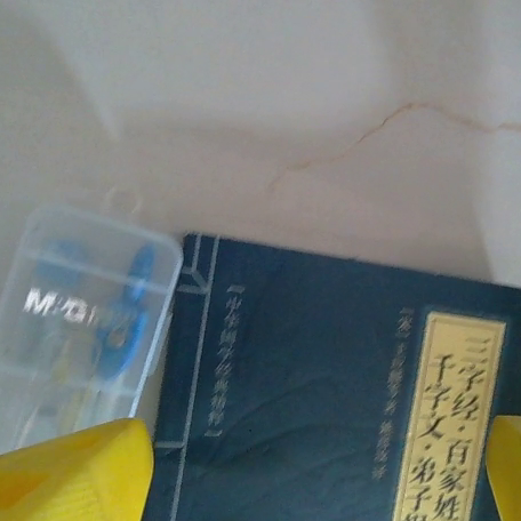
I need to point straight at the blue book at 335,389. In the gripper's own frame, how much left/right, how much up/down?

Right: 0.6 centimetres, down: 3.0 centimetres.

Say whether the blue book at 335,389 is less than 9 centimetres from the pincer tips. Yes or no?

Yes.

